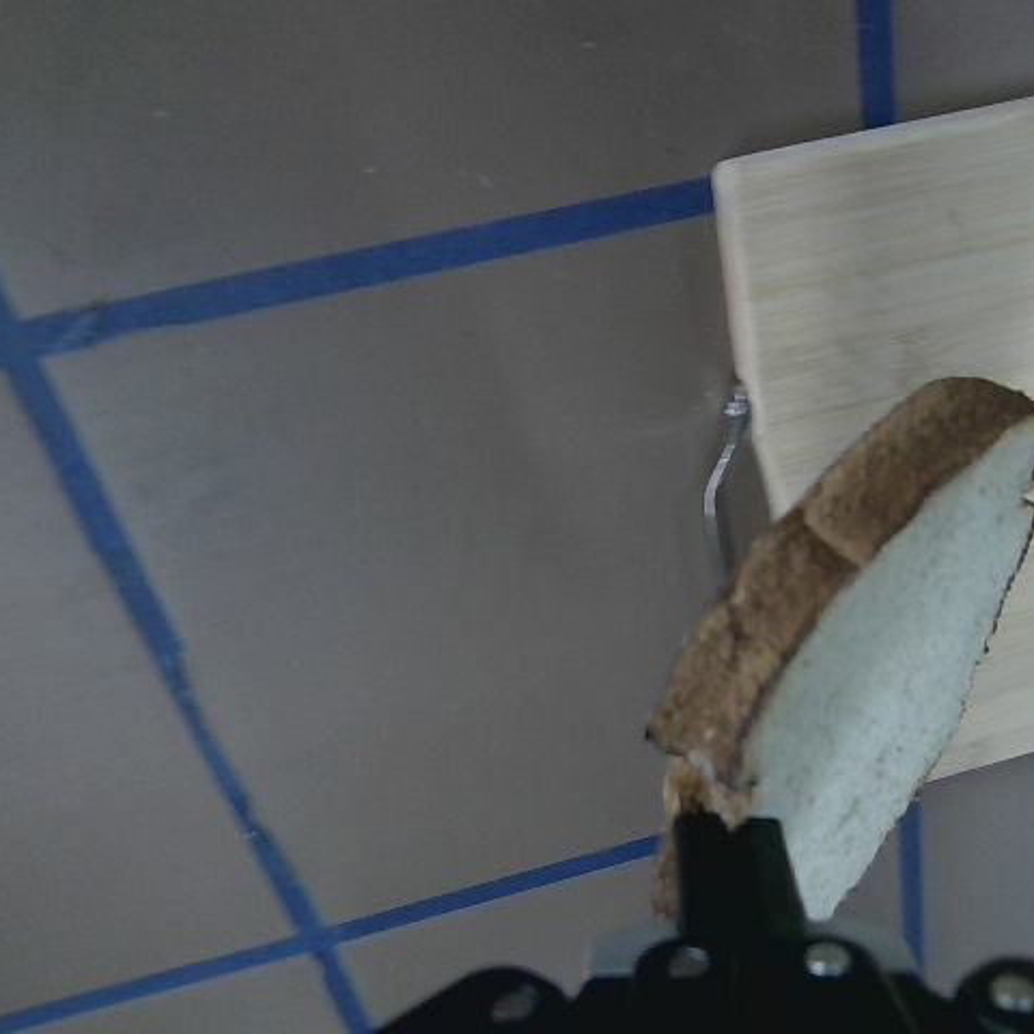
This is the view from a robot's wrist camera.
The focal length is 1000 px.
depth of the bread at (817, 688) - 6 in
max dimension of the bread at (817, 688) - 4 in
